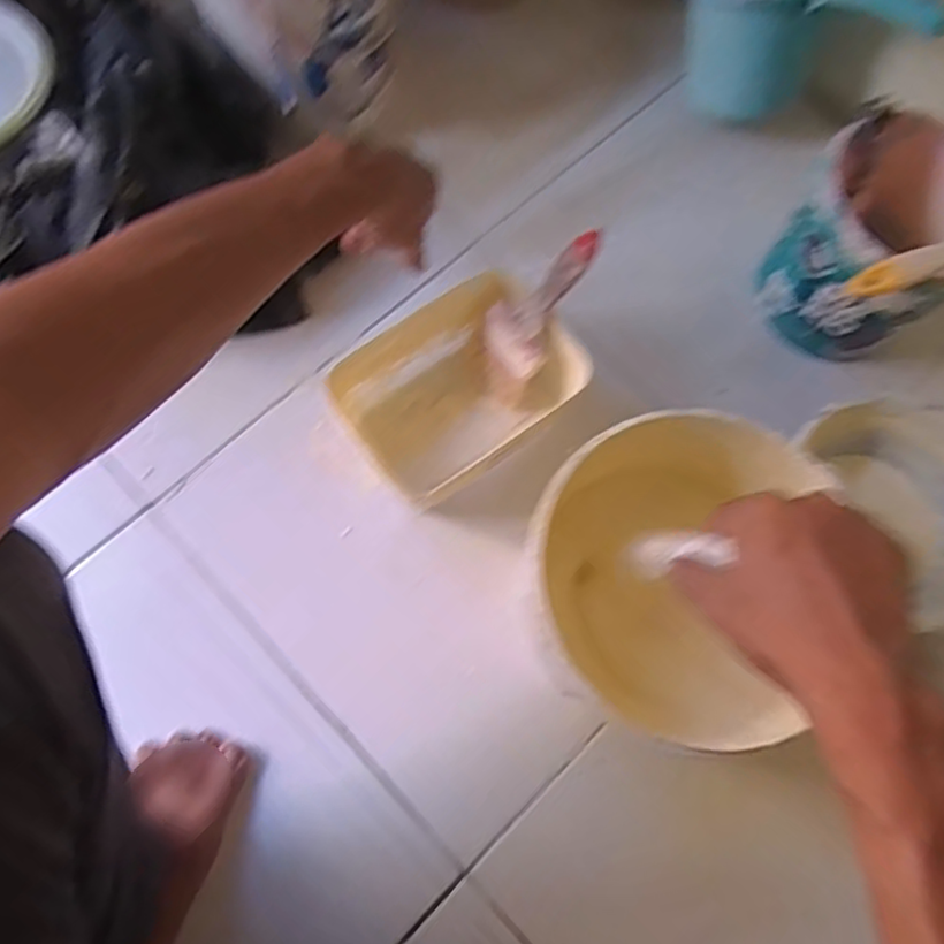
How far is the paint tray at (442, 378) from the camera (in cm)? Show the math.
Edges: (369, 461), (558, 321)
Actual size ≈ 20.7 cm
Apparent size = √((558 − 369)² + (461 − 321)²) = 235 px
Focal length ≈ 720 px
Depth = focal length × actual size / apparent size = 720 × 20.7 / 235 = 63.4 cm
